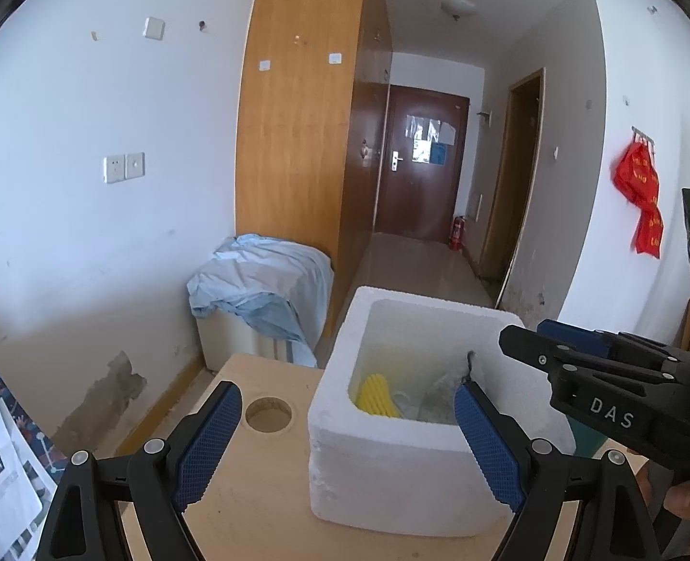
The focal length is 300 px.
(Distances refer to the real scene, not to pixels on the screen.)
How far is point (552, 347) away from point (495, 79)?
3669mm

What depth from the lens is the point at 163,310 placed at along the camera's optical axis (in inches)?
40.91

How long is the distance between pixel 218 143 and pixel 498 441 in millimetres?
1484

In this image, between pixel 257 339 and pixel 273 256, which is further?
pixel 273 256

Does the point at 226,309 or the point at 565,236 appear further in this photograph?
the point at 565,236

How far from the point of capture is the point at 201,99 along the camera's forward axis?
988 millimetres

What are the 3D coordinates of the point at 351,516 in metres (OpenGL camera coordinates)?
(0.005, -0.195, -0.189)

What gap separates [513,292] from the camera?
1.95m

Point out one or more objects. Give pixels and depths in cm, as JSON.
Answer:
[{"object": "wooden table", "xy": [259, 522], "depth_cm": 19.9}, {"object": "sock", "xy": [442, 392], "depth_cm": 29.2}, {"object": "white foam box", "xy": [394, 469], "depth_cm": 14.6}]

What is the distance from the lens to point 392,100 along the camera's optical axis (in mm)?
3239

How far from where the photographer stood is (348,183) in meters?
1.52

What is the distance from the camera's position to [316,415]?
15.1cm

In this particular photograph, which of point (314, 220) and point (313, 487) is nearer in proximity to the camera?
point (313, 487)

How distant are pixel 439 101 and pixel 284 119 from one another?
9.153 ft

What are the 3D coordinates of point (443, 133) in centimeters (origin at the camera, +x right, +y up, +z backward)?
(122.9, 188.4, -328.7)

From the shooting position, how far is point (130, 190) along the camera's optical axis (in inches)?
30.17

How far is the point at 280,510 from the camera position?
0.704 ft

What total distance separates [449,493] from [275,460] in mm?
194
